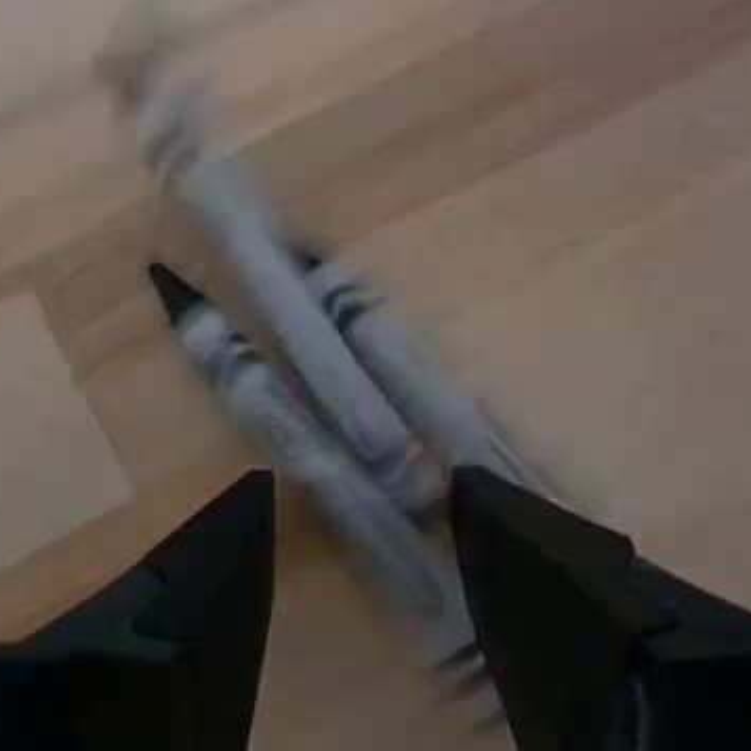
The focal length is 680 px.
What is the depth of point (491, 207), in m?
0.122
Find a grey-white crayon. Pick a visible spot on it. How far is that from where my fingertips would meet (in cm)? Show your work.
Where the fingertips would meet: pixel (372, 497), depth ≈ 11.0 cm
Grey-white crayon: pixel (411, 575), depth ≈ 11.3 cm
Ahead = object depth − fingertip depth = 11.3 − 11.0 = 0.3 cm
Right of the fingertips ≈ 0.7 cm
Down from the fingertips ≈ 1.3 cm
Distance = √(ahead² + right² + down²) = √(0.3² + 0.7² + 1.3²) = 1.5 cm
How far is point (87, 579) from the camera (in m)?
0.111
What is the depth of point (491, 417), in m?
0.117
